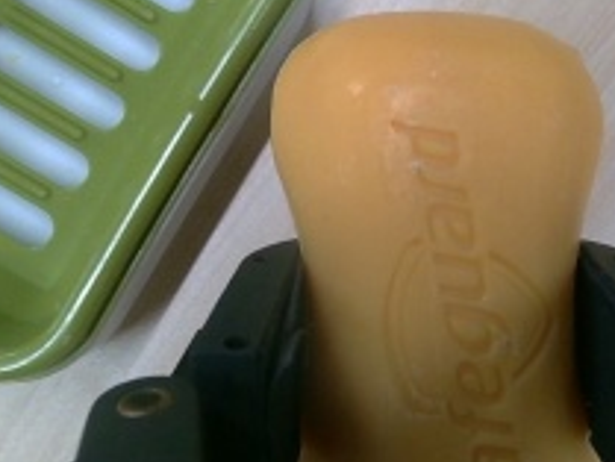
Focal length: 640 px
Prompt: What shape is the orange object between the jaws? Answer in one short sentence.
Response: It is a rounded bar that is wider at the top and narrows toward the middle.

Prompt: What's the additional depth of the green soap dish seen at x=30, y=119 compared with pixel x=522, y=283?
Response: 89 mm

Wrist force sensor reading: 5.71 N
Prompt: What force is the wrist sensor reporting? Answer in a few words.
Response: 5.71 N

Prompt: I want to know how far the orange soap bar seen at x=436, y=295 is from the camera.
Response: 79 mm

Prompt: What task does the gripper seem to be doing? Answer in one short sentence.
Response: It seems to be picking up or placing a bar of soap near a soap dish.

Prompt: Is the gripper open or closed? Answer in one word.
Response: Open

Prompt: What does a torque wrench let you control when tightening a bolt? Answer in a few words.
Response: How tightly it is turned

